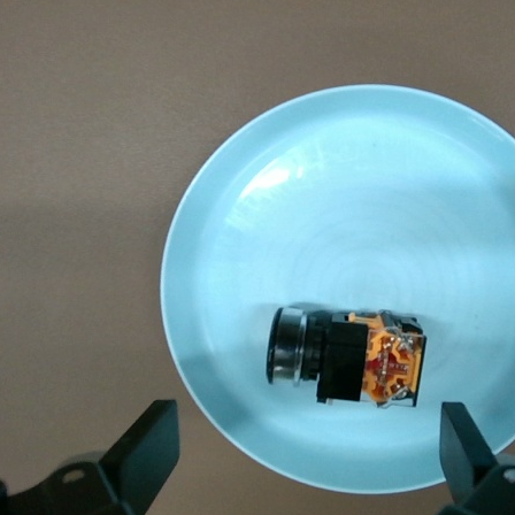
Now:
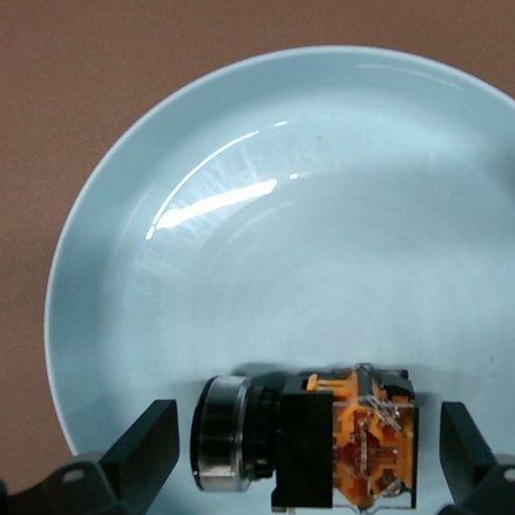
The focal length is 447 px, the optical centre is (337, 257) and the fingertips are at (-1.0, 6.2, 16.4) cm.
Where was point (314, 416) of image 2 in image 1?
[354, 338]
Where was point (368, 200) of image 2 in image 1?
[404, 194]
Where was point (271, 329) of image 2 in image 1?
[322, 278]
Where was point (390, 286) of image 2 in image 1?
[412, 258]
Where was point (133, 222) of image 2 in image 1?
[230, 191]
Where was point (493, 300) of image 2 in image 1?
[483, 279]
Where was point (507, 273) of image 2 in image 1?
[495, 260]
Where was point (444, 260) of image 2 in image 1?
[452, 244]
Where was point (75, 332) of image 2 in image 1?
[180, 266]
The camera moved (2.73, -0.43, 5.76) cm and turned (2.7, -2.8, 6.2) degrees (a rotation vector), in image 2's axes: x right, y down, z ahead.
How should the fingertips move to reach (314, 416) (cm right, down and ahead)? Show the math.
Match in image 1: (354, 338)
Lens distortion: small
Corrected for the turn = (354, 338) rotated by (-2.7, 2.8, -6.2) degrees = (386, 357)
Shift in x = 386 - 314 = 72 px
Pixels from centre = 386 - 337 = 49 px
Depth = (focal length * move right - pixels from centre * move ahead) / shift = (447 * 2.73 - 49 * 5.76) / 72 = (1220.31 - 282.24) / 72 = 938.07 / 72 = 13.0 cm
Right of the camera = (x - centre x) * depth / focal length = (314 - 337) * 13.0 / 447 = -0.7 cm
Down from the camera = (y - centre y) * depth / focal length = (416 - 257) * 13.0 / 447 = 4.6 cm
Offset = (right, down, depth) - fingertips = (-0.7, 4.6, 13.0) - (-1.0, 6.2, 16.4) = (0.3, -1.6, -3.4) cm
If I closed now, would that point be between the fingertips? no
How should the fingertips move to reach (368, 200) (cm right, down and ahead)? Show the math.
Match in image 1: (404, 194)
Lens distortion: small
Corrected for the turn = (404, 194) rotated by (-2.7, 2.8, -6.2) degrees = (420, 207)
Shift in x = 420 - 368 = 52 px
Pixels from centre = 420 - 337 = 83 px
Depth = (focal length * move right - pixels from centre * move ahead) / shift = (447 * 2.73 - 83 * 5.76) / 52 = (1220.31 - 478.08) / 52 = 742.23 / 52 = 14.3 cm
Right of the camera = (x - centre x) * depth / focal length = (368 - 337) * 14.3 / 447 = 1.0 cm
Down from the camera = (y - centre y) * depth / focal length = (200 - 257) * 14.3 / 447 = -1.8 cm
Offset = (right, down, depth) - fingertips = (1.0, -1.8, 14.3) - (-1.0, 6.2, 16.4) = (2.0, -8.0, -2.1) cm
If I closed now, would that point be between the fingertips? no
